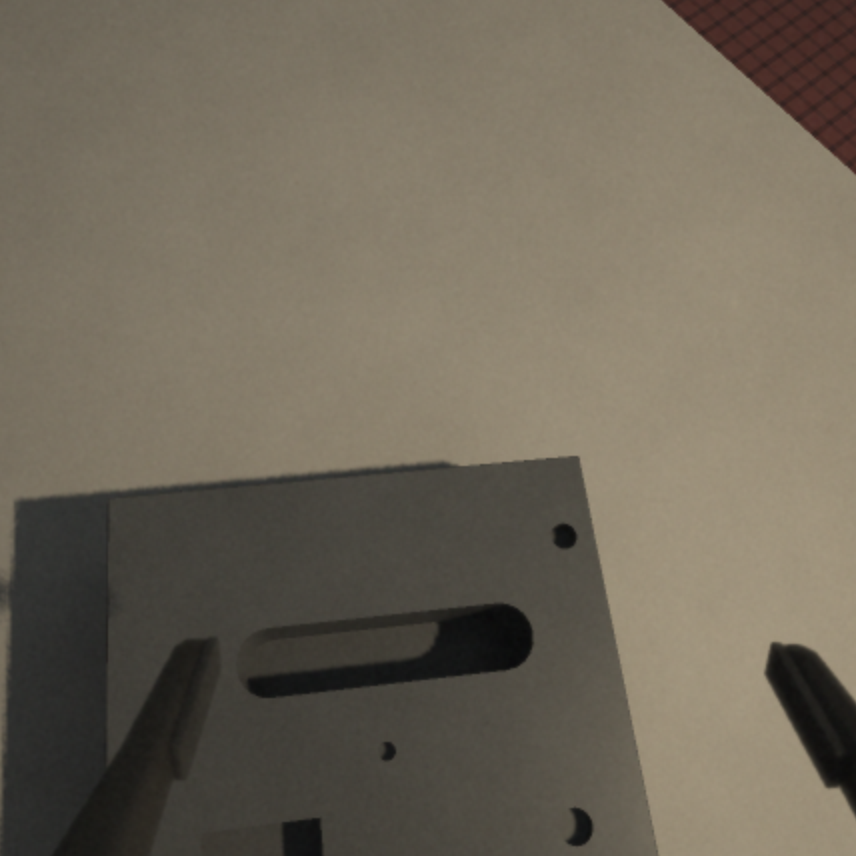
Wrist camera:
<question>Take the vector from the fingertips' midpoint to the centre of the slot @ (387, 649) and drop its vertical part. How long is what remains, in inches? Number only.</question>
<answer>0.6</answer>
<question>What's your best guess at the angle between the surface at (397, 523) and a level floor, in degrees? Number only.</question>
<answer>0</answer>
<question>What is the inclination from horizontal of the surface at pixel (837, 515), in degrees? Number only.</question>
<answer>0</answer>
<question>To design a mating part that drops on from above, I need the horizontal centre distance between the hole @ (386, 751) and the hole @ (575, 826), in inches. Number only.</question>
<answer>2.1</answer>
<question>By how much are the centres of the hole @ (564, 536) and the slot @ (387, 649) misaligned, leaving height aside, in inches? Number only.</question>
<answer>2.4</answer>
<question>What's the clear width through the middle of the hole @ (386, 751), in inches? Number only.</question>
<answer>0.2</answer>
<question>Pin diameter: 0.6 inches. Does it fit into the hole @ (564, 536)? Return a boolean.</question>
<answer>False</answer>
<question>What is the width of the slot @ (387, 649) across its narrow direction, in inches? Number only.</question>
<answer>0.7</answer>
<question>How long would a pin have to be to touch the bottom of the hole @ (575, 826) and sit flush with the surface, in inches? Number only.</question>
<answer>0.2</answer>
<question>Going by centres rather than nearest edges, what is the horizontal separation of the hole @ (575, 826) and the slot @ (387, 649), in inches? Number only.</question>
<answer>2.6</answer>
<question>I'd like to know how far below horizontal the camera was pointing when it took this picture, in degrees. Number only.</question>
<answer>69</answer>
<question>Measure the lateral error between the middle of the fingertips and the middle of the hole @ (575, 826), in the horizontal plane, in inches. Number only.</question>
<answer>2.1</answer>
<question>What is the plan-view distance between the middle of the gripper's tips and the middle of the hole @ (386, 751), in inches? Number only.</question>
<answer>0.6</answer>
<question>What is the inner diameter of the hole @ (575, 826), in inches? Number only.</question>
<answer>0.4</answer>
